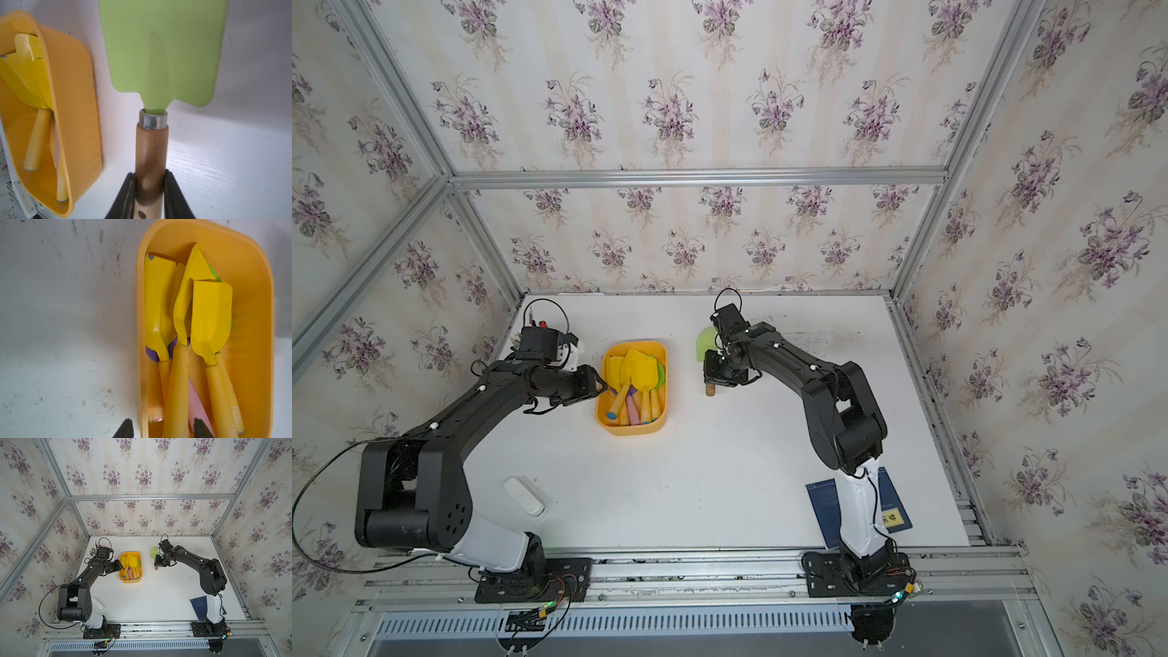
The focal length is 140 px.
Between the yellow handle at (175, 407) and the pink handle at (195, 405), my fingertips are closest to the yellow handle.
